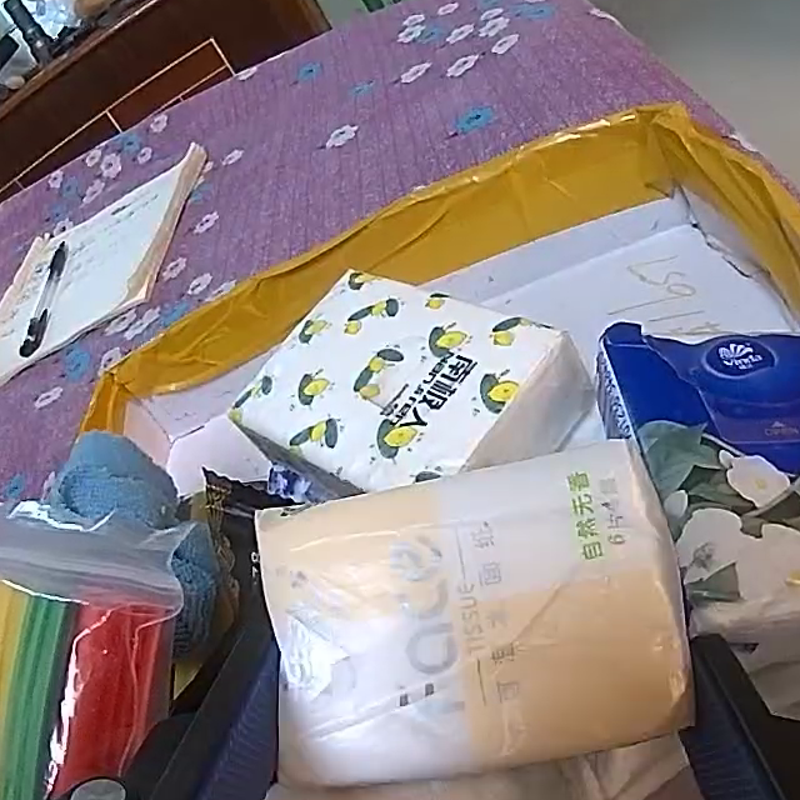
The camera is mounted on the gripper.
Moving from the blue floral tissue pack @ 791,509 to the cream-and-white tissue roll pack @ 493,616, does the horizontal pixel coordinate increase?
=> no
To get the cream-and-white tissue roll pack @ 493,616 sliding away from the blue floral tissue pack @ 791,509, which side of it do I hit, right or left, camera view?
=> right
